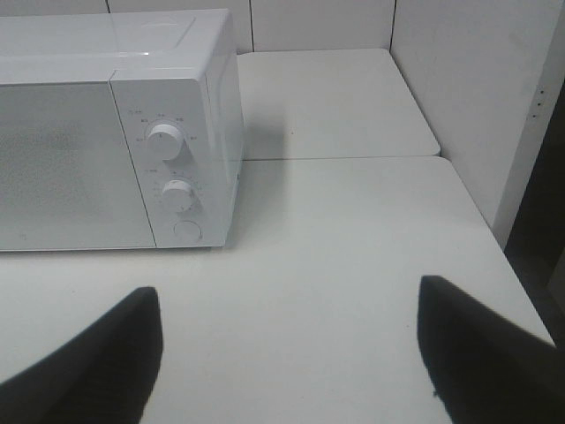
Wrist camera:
**Would you say pixel (x=418, y=370) or pixel (x=199, y=375) is farther from the camera? Tell me briefly.**
Between pixel (x=418, y=370) and pixel (x=199, y=375), the greater distance from the camera belongs to pixel (x=199, y=375).

**What depth would a depth sensor at the camera report for pixel (x=499, y=217) (centimetres)? A rough figure will do. Tell me briefly.**
The distance from the camera to pixel (x=499, y=217) is 60 cm.

**Who's closer to the camera, pixel (x=3, y=204) or pixel (x=61, y=84)? Tell me briefly.**
Between pixel (x=61, y=84) and pixel (x=3, y=204), the nearer to the camera turns out to be pixel (x=61, y=84).

